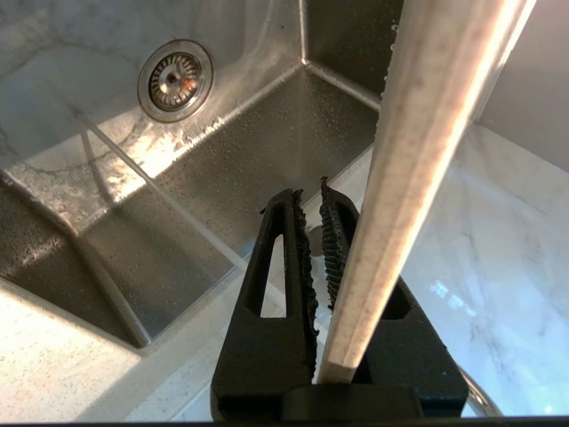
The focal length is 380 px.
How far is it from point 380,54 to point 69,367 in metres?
0.542

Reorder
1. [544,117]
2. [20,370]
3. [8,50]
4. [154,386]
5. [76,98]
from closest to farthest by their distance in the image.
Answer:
[20,370], [8,50], [76,98], [154,386], [544,117]

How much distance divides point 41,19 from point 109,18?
0.067 metres

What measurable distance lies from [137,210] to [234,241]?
6.05 inches

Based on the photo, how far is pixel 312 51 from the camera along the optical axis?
641 millimetres

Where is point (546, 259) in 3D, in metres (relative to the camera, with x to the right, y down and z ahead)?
(0.394, 0.069, 0.580)

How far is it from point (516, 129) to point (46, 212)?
29.89 inches

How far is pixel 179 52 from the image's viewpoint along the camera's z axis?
19.02 inches

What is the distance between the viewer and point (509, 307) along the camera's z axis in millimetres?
546

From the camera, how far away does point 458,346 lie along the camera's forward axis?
52.0cm

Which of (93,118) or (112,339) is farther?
(93,118)

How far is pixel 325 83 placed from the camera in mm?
651

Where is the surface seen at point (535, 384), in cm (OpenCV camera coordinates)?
(32.3, 22.0, 49.4)

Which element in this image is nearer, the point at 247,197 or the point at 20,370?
the point at 20,370

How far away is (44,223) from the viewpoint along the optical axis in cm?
45.0

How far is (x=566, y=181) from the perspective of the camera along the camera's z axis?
652 mm

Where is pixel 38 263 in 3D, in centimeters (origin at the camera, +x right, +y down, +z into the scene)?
(-22.3, 4.5, 33.4)

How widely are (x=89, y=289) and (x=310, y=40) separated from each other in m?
0.498

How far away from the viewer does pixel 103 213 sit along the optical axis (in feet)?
1.763

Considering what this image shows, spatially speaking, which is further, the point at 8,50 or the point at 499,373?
the point at 499,373

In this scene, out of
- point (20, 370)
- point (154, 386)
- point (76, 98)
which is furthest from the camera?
point (154, 386)

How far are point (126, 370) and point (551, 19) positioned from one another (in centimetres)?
72.2

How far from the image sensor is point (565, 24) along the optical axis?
0.532 m
